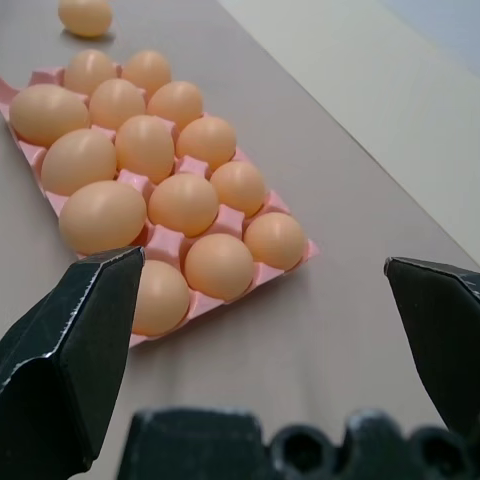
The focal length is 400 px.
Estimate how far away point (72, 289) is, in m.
0.07
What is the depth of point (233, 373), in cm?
21.5
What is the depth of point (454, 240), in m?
0.35
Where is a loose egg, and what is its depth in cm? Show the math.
Position in the image: (85, 15)
Opposite edges: (61, 20), (111, 20)
Size in pixels = 111 - 61 = 50 px
Physical size: about 4.9 cm
Distance from the camera = focal length * physical size / size in pixels = 400 * 4.9 / 50 = 39.2 cm
